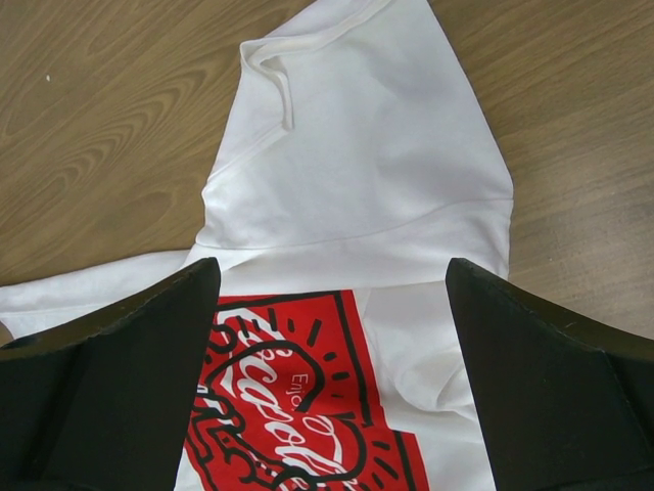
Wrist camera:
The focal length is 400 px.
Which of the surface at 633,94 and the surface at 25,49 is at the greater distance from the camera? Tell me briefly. The surface at 25,49 is deeper.
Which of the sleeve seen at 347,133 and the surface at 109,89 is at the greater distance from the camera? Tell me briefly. The surface at 109,89 is deeper.
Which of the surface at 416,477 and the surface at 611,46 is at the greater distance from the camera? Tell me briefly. The surface at 416,477 is deeper.
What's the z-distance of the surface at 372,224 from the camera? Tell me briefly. About 27.2 cm from the camera.
